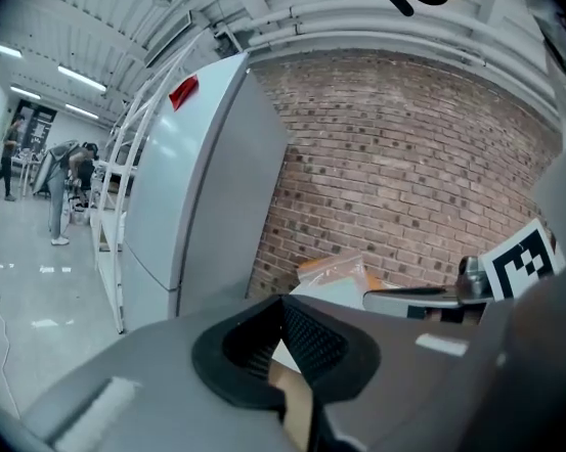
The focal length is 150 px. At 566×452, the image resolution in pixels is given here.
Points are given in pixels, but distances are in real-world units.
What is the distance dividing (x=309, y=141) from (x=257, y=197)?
509mm

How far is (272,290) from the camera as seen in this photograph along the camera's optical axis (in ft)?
3.00

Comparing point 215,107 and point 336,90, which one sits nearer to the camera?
point 215,107

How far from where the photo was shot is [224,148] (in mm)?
458

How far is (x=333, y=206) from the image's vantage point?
2.663 feet

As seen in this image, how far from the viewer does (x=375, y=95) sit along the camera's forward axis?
2.383 ft

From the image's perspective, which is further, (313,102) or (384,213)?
(313,102)

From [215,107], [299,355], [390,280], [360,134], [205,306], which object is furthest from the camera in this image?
[360,134]

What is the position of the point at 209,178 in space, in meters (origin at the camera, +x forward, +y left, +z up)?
(0.443, 0.231, 0.148)

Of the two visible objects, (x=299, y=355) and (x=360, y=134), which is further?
(x=360, y=134)

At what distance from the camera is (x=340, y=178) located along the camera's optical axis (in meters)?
0.80

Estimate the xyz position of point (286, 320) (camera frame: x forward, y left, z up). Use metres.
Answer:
(0.099, -0.002, -0.067)

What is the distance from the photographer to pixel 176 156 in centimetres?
40.4

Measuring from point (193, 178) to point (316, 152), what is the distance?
2.383 ft

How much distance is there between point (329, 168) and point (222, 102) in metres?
0.64

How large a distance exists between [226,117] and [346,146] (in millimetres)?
677

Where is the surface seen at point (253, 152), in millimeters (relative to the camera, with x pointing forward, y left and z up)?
(601, 124, 307)

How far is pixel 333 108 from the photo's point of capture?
83.0 centimetres

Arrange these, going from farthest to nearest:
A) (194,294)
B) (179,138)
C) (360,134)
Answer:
(360,134), (194,294), (179,138)

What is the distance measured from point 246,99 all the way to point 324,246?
767 mm

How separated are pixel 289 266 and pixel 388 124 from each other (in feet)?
3.40

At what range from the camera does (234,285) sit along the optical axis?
76.4cm

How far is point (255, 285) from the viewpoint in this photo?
960 millimetres
